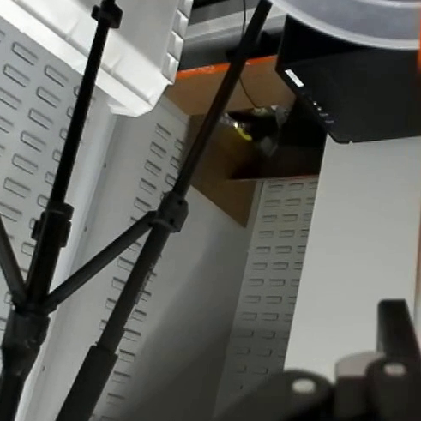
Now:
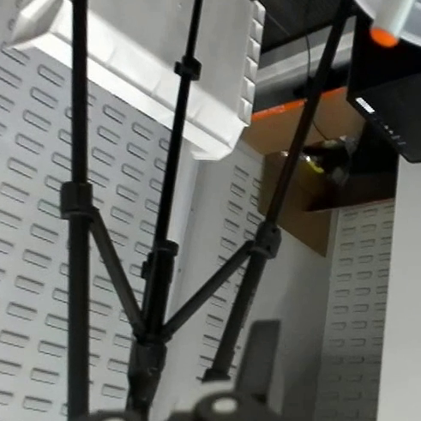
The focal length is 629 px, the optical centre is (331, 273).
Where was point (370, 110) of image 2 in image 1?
[299, 83]
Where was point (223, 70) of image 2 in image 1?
[149, 21]
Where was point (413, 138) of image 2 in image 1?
[342, 118]
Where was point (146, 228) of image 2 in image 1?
[50, 180]
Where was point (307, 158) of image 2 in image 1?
[234, 124]
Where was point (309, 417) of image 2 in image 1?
[214, 391]
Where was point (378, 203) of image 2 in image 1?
[304, 178]
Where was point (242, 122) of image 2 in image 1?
[165, 79]
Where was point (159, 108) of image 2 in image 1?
[73, 53]
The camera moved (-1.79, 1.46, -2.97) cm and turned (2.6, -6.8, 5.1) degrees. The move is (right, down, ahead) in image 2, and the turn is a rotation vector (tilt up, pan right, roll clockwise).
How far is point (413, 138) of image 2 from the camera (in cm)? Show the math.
Match in image 1: (342, 118)
Lens distortion: small
Corrected for the turn = (342, 118) rotated by (-2.6, 6.8, -5.1) degrees = (404, 143)
Shift in x = 404 - 413 = -9 px, too small to triangulate
Depth ≈ 106.5 cm
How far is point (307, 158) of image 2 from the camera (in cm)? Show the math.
Match in image 1: (234, 124)
Lens distortion: small
Corrected for the turn = (234, 124) rotated by (-2.6, 6.8, -5.1) degrees = (299, 161)
Shift in x = 299 - 307 = -8 px, too small to triangulate
Depth ≈ 173.6 cm
